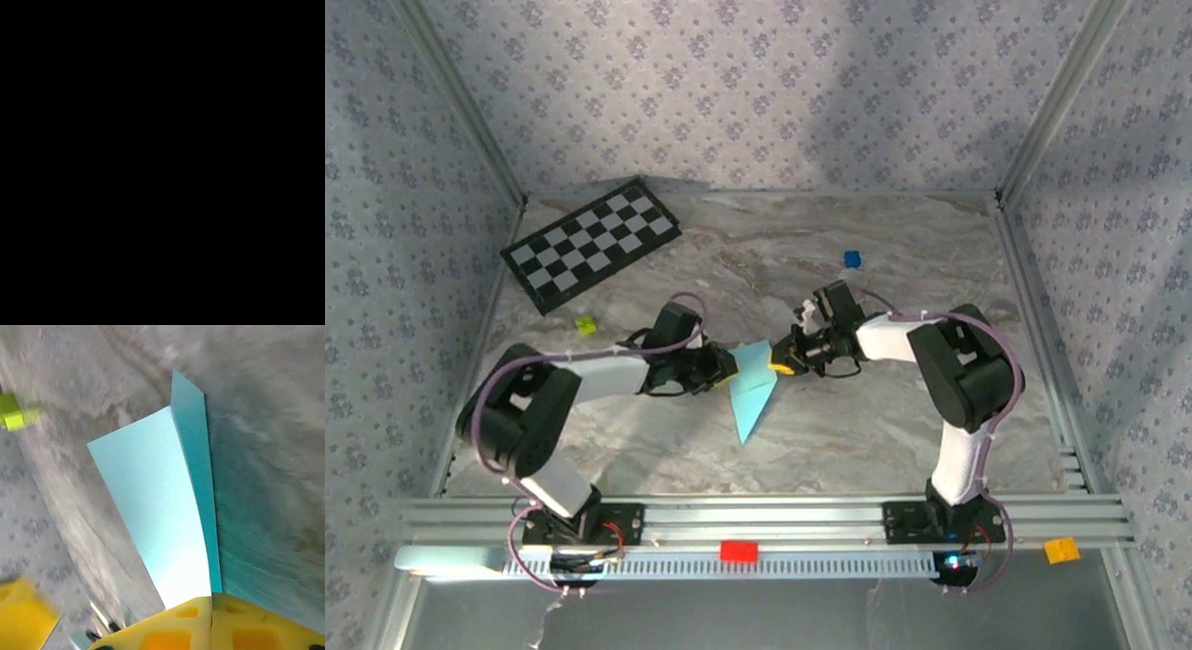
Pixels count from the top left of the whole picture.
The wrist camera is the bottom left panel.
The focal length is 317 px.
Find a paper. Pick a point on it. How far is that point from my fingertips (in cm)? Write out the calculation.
Where the fingertips would meet: pixel (211, 610), depth ≈ 9.3 cm
Paper: pixel (154, 500), depth ≈ 13.5 cm
Forward = object depth - fingertip depth = 13.5 - 9.3 = 4.2 cm
Right of the fingertips ≈ -2.4 cm
Down from the fingertips ≈ -3.2 cm
Straight-line distance = √(forward² + right² + down²) = √(4.2² + (-2.4)² + (-3.2)²) = 5.8 cm
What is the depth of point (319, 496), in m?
0.07
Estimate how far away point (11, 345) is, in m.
0.27
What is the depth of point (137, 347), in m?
0.11
